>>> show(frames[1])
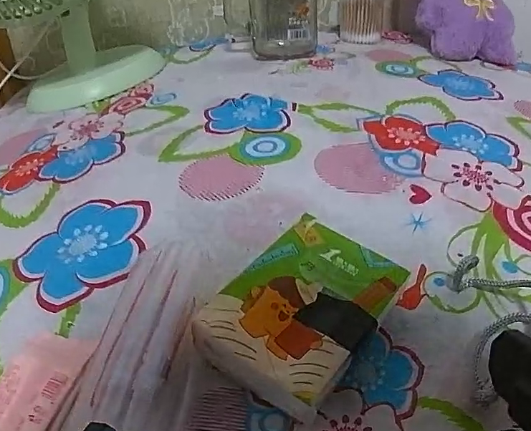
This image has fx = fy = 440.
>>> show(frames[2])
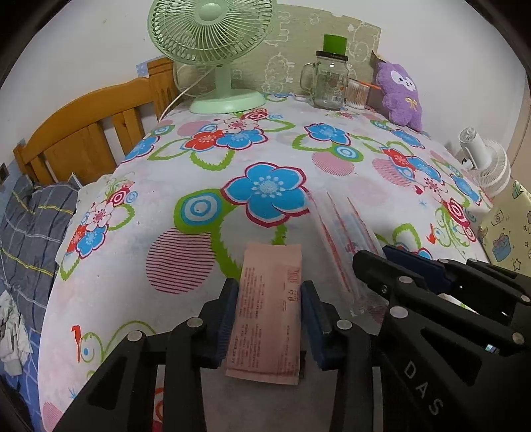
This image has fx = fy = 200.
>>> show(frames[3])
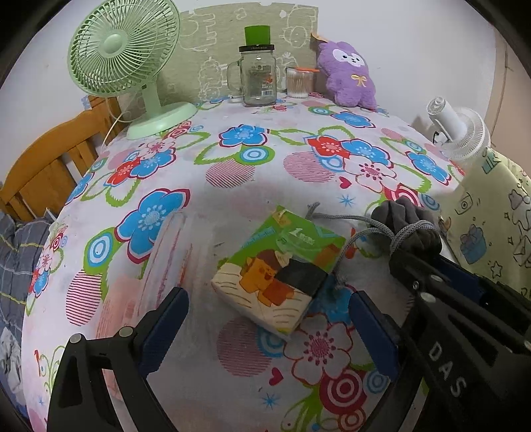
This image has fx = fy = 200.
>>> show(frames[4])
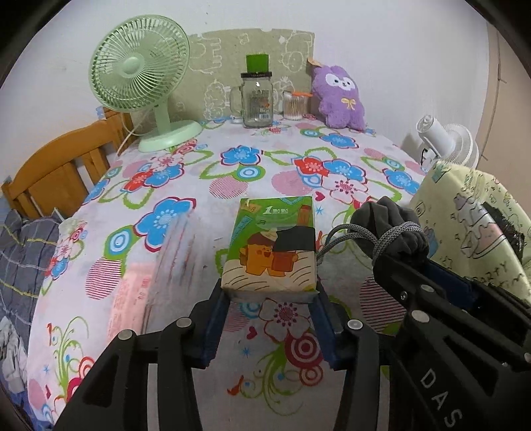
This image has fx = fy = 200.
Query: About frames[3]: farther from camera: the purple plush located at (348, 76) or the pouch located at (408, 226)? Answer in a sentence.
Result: Ranking the purple plush located at (348, 76) and the pouch located at (408, 226) by depth, the farther comes out as the purple plush.
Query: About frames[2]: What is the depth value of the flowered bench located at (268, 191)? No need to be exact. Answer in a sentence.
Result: The flowered bench located at (268, 191) is at a depth of 19 centimetres.
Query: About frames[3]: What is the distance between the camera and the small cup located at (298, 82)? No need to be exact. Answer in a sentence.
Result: Judging by eye, the small cup located at (298, 82) is 39 centimetres from the camera.
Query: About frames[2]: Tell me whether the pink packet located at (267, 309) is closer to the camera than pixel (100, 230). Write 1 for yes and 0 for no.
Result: 1
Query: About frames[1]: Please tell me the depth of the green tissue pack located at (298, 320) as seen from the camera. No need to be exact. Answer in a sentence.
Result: The distance from the camera to the green tissue pack located at (298, 320) is 15 centimetres.
